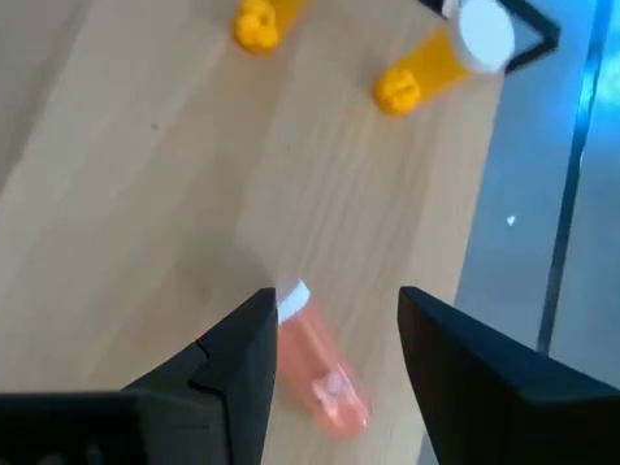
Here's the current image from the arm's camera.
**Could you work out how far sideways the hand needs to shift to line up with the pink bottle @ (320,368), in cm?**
left 0.4 cm

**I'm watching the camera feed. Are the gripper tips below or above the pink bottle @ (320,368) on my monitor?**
above

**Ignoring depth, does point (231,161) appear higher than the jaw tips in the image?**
yes

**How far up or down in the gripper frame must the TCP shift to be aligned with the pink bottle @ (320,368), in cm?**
down 5.4 cm

